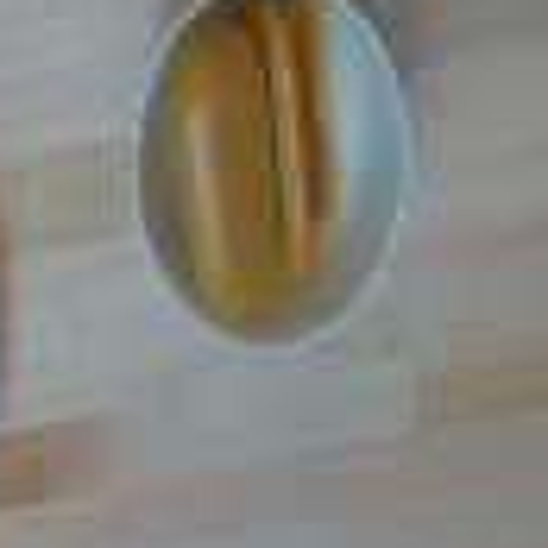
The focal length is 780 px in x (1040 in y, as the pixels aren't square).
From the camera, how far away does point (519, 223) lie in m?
0.372

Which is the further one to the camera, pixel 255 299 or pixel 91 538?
pixel 91 538

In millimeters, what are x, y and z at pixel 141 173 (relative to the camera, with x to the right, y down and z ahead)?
(-54, -31, 315)

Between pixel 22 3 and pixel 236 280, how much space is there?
0.129 meters

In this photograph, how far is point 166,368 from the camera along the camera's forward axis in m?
0.395

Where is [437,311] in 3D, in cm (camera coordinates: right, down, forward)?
(8.1, 1.4, 38.7)

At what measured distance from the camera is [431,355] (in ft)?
1.299

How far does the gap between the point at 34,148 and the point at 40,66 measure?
0.029 m

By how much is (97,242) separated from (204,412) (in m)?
0.088

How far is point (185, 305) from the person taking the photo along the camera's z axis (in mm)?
326

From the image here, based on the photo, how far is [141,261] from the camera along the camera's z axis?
375 mm

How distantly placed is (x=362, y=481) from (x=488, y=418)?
0.070 metres

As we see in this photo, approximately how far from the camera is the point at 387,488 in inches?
16.72

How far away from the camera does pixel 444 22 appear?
33.9 centimetres

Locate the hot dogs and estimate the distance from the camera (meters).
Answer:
[255,154], 0.310 meters

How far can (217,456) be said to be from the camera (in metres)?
0.415

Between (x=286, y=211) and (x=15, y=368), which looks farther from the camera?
(x=15, y=368)
